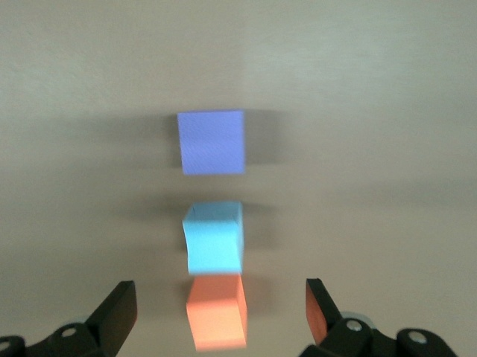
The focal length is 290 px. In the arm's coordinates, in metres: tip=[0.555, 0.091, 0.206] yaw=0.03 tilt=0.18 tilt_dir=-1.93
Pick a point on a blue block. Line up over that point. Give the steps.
Blue block: pixel (211, 135)
Spot straight below the gripper: (240, 183)
Gap right in the picture ~ -0.024 m
Gap up in the picture ~ 0.066 m
Picture right, in the arm's axes = (cos(yaw), sin(yaw)) = (cos(0.03), sin(0.03)) = (1.000, 0.030)
Picture up, in the arm's axes = (-sin(yaw), cos(yaw)) = (-0.030, 1.000)
Move = gap right * picture right + gap up * picture up = -0.024 * (1.000, 0.030) + 0.066 * (-0.030, 1.000) = (-0.026, 0.065) m
Goal = tip + move = (0.555, 0.091) + (-0.026, 0.065) = (0.529, 0.156) m
Length of the move = sqrt((-0.026)**2 + 0.065**2) = 0.070 m
Already lined up (within 0.02 m)? 0.070 >= 0.02, so no
